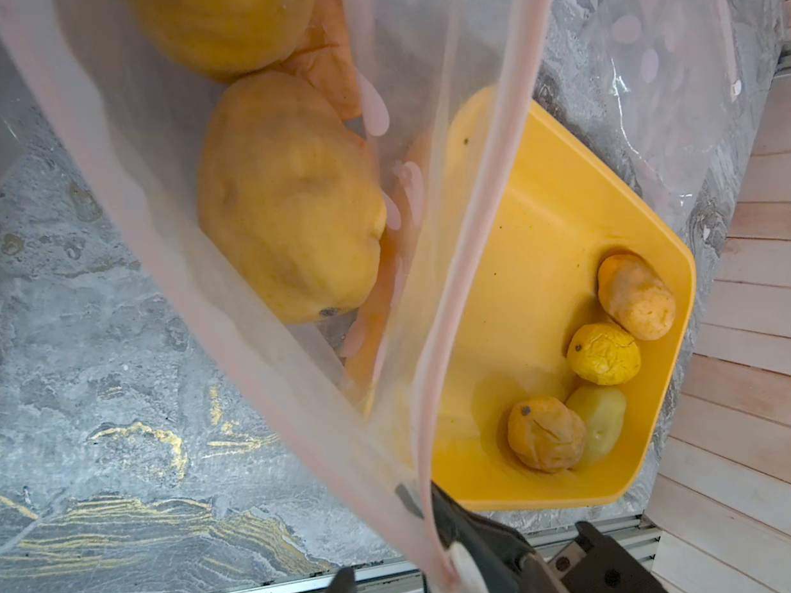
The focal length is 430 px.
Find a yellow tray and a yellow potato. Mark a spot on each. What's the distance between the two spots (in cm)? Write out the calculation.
Yellow tray: pixel (572, 217), depth ≈ 38.8 cm
Yellow potato: pixel (290, 195), depth ≈ 15.2 cm
Offset across the image ≈ 18.1 cm
Depth offset = 38.8 - 15.2 = 23.6 cm
Distance = √(offset across the image² + depth offset²) = √(18.1² + 23.6²) = 29.7 cm
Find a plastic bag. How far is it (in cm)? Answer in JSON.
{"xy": [662, 21], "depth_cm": 43.0}
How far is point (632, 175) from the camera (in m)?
0.455
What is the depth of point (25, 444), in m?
0.206
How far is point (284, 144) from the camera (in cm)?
15.2
